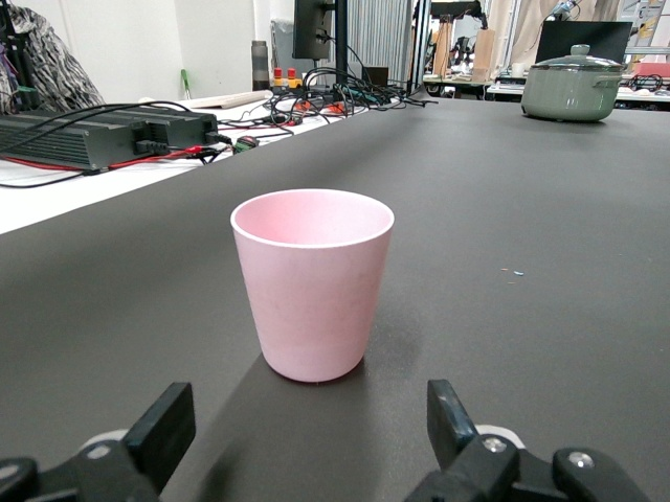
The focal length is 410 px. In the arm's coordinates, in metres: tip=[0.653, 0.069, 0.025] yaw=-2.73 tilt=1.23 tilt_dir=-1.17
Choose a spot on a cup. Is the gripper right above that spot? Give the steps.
Cup: at (312, 280)
Where the gripper would land: (314, 444)
Error right in the image: about -0.001 m
Error up in the image: about 0.025 m
Image right, in the arm's axes = (cos(yaw), sin(yaw)) = (cos(-2.73), sin(-2.73)) = (-0.916, -0.400)
Image up, in the arm's axes = (-sin(yaw), cos(yaw)) = (0.400, -0.916)
Move = error right * image right + error up * image up = -0.001 * (-0.916, -0.400) + 0.025 * (0.400, -0.916) = (0.011, -0.023) m
Goal = tip + move = (0.653, 0.069) + (0.011, -0.023) = (0.664, 0.046) m
Length of the move = sqrt(0.011^2 + (-0.023)^2) = 0.025 m
Lined up (within 0.02 m)? 0.025 >= 0.02, so no
